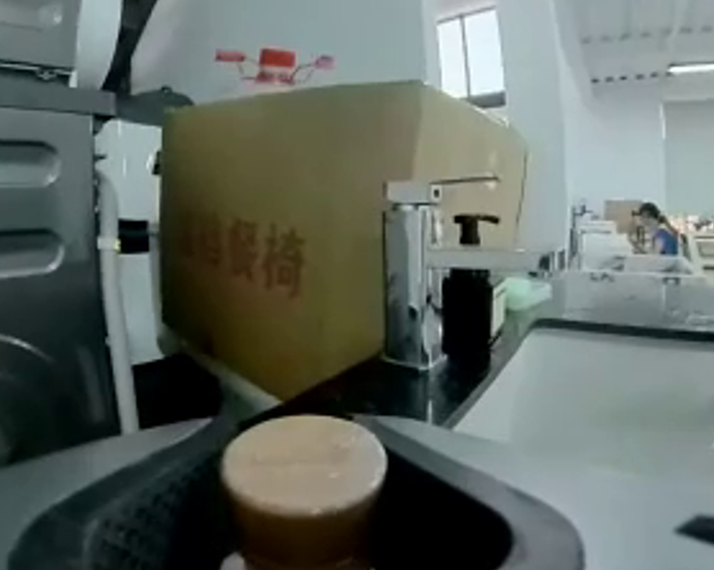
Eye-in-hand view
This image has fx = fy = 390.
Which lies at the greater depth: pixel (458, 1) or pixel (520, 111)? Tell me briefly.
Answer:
Pixel (458, 1) is farther.
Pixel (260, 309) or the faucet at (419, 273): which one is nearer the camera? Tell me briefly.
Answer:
The faucet at (419, 273), it seems.
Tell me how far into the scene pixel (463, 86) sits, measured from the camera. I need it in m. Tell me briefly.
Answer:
Pixel (463, 86) sits about 3.917 m away.
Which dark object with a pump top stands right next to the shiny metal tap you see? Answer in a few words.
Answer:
a black pump bottle
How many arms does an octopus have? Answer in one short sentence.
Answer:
An octopus has eight arms.
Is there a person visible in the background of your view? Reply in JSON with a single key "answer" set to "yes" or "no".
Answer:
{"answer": "yes"}
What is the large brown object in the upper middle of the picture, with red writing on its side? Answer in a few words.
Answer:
a cardboard box
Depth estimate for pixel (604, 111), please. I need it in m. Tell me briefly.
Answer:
4.741 m from the camera.
